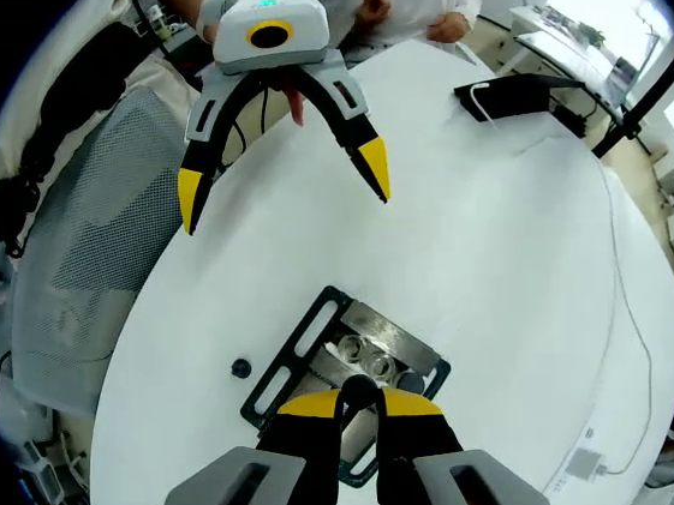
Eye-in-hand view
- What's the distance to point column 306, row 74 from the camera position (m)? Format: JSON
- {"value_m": 0.155}
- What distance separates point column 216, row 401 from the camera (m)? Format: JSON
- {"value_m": 0.196}
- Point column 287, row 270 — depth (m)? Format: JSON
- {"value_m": 0.234}
